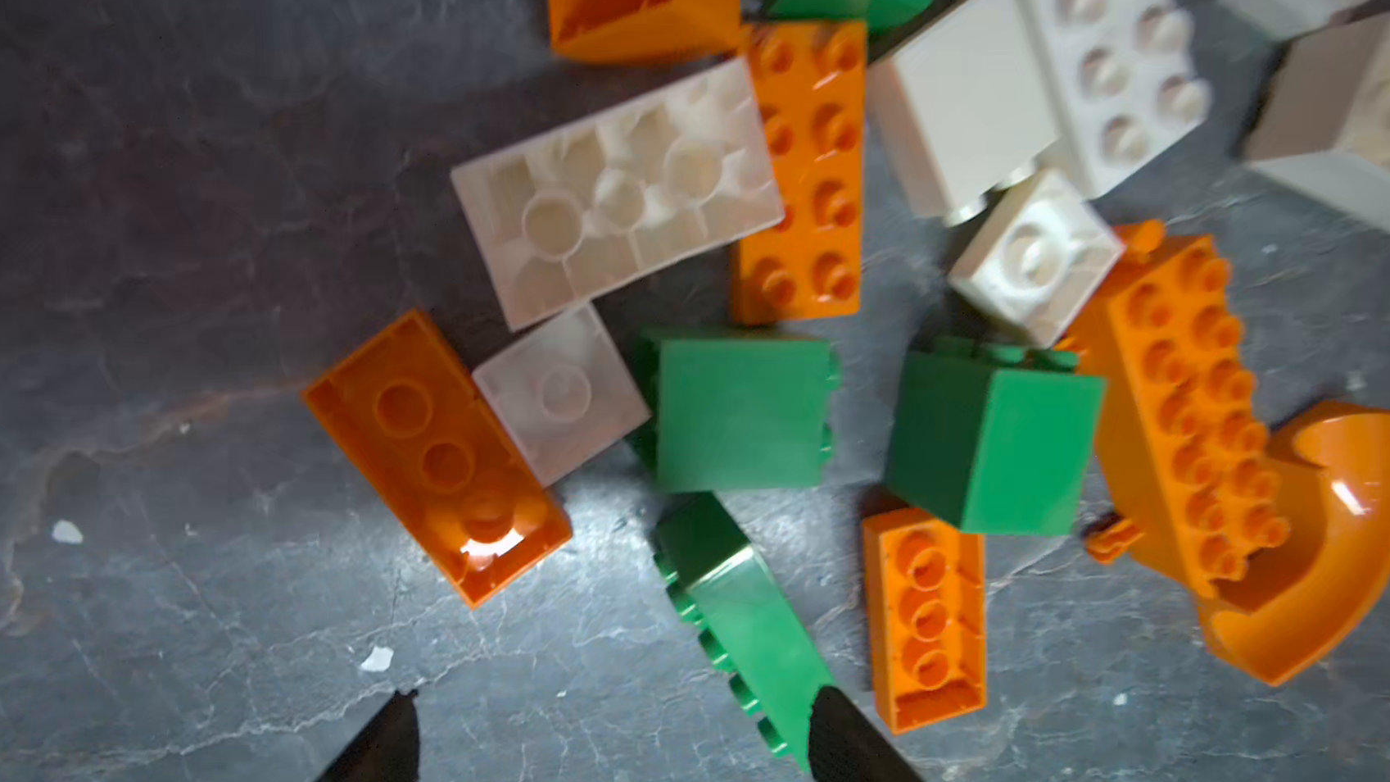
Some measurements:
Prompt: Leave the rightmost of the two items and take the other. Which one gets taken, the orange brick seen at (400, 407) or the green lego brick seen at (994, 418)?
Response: the orange brick

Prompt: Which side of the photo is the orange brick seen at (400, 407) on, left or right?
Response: left

